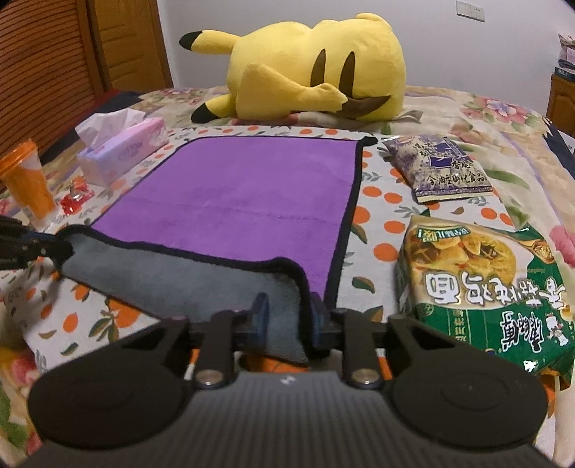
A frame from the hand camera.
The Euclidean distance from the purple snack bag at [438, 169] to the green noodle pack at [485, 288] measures 17.9 centimeters.
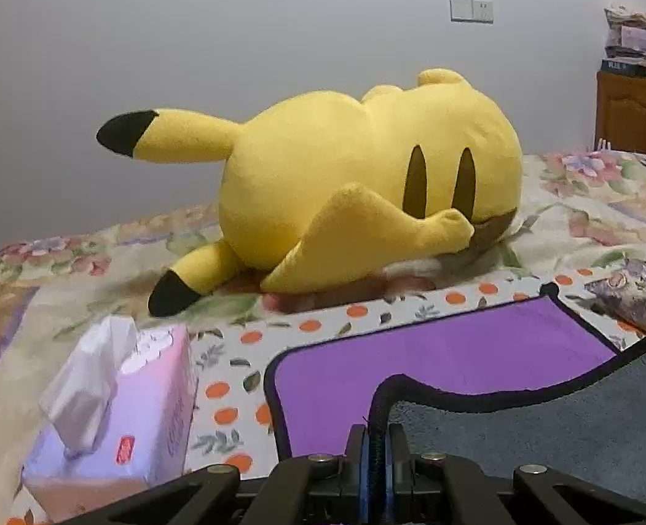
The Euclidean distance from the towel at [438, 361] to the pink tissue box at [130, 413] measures 24.0 centimeters.
